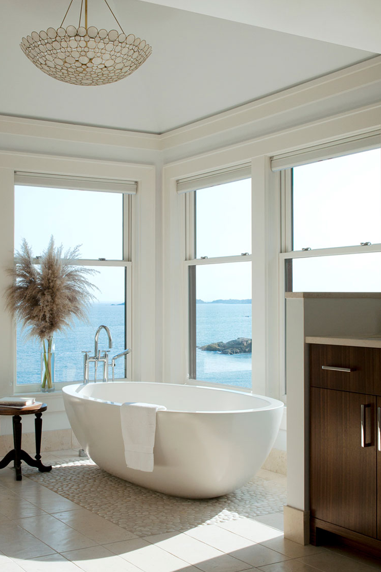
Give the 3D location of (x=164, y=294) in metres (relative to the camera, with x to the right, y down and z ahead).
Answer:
(-0.23, 0.07, 5.74)

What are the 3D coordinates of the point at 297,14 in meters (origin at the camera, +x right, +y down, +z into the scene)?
(0.49, -1.25, 3.00)

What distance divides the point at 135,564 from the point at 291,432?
979 mm

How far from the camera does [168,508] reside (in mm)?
3710

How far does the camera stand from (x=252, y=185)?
15.7ft

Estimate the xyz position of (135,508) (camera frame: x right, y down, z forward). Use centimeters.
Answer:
(-32, 128, 371)

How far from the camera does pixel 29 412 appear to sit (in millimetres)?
4505

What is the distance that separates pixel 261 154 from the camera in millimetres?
4698

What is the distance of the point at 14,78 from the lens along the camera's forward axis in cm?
501

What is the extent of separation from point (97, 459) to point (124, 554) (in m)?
1.37

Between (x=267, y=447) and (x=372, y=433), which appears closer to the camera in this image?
(x=372, y=433)

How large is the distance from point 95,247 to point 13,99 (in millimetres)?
1383

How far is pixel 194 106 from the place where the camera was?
207 inches

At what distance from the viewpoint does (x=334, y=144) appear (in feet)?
13.7

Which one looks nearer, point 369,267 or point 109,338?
point 369,267

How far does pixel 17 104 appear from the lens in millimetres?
5156

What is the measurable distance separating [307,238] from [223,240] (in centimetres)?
92

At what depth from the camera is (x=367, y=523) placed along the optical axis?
9.33 feet

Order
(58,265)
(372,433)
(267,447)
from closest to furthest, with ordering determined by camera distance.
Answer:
(372,433), (267,447), (58,265)

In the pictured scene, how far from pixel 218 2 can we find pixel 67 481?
3.10 metres

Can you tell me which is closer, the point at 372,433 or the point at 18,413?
the point at 372,433

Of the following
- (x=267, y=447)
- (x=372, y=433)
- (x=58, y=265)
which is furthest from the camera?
(x=58, y=265)

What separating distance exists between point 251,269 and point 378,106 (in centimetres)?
153
